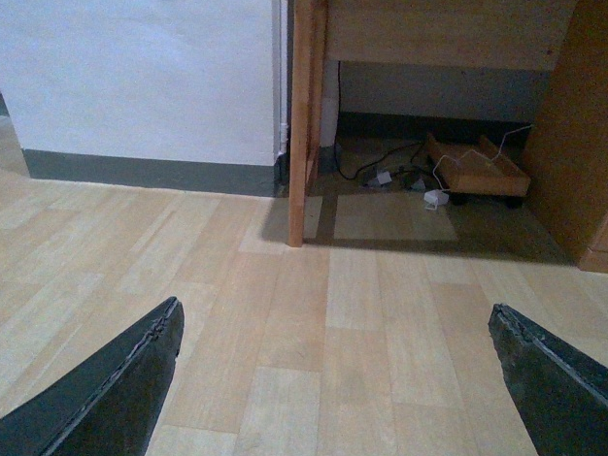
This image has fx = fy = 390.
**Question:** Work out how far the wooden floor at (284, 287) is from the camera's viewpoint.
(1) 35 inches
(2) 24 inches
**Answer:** 1

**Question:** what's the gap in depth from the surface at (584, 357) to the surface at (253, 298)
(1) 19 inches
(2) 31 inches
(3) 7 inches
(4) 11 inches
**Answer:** 2

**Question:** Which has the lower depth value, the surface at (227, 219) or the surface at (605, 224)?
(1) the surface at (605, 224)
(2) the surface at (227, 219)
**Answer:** 1

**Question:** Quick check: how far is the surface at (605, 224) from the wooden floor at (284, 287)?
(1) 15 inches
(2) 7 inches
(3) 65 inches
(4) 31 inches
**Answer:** 4

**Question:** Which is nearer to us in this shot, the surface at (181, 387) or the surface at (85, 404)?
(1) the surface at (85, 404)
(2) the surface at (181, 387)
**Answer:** 1

